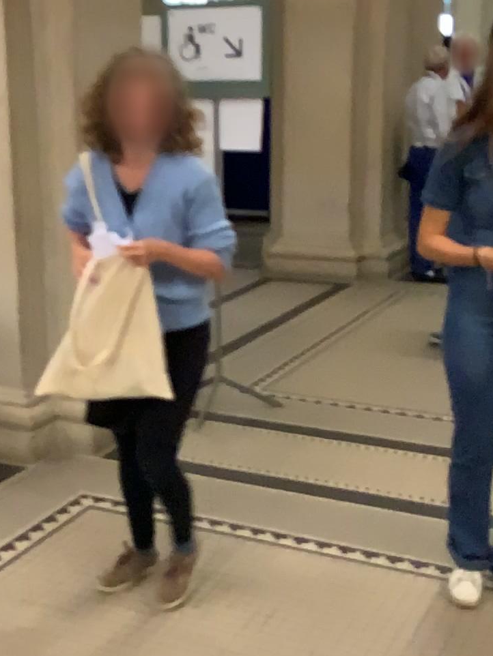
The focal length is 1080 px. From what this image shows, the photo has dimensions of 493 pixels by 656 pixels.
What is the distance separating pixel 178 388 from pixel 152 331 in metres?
0.21

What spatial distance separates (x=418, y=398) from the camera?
4.94 meters

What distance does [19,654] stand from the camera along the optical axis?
2.86 m

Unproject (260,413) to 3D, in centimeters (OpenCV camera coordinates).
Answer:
(6, 38, 473)

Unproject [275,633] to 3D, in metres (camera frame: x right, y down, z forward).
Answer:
(0.08, 0.84, 2.99)

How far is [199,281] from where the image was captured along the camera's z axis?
289cm

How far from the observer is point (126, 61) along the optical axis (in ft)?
9.12

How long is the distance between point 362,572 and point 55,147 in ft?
6.43

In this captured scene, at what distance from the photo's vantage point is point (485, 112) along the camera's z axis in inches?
114

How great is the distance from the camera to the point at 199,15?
15.1 ft

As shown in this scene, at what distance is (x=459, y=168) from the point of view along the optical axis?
2949 millimetres

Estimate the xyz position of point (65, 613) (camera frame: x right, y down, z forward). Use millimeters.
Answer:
(-518, 818, 3081)

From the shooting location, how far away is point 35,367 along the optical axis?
13.8 feet

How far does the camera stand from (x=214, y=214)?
2882 mm
